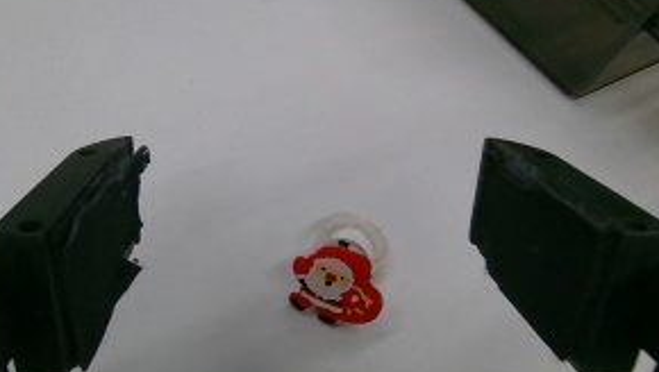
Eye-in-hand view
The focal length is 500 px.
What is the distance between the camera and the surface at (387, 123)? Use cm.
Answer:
18.1 cm.
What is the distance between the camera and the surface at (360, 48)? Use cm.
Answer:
20.0 cm.
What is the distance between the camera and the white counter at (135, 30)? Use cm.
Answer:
18.4 cm.
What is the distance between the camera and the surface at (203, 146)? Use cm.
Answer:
16.1 cm.
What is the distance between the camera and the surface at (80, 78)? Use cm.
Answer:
16.6 cm.
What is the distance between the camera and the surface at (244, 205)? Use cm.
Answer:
15.2 cm.
